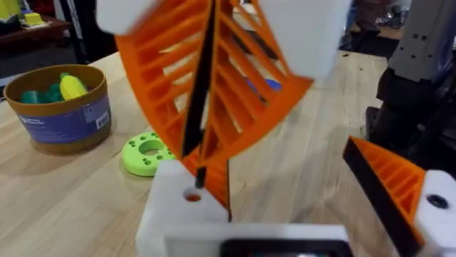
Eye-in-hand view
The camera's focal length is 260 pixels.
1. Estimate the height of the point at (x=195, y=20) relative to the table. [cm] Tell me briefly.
It's 26.3 centimeters up.
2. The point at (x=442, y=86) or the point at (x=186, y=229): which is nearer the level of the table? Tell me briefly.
The point at (x=442, y=86) is lower.
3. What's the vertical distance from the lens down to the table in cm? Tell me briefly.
The camera is at 28.5 centimeters.
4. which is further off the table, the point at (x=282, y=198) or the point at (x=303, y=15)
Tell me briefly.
The point at (x=303, y=15) is higher.
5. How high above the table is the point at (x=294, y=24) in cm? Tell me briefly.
Its height is 26.7 centimeters.
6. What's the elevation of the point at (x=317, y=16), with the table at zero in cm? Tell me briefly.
Its height is 26.9 centimeters.
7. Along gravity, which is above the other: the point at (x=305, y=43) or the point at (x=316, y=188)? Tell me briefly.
The point at (x=305, y=43) is higher.
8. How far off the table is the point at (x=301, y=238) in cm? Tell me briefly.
It's 19.6 centimeters up.
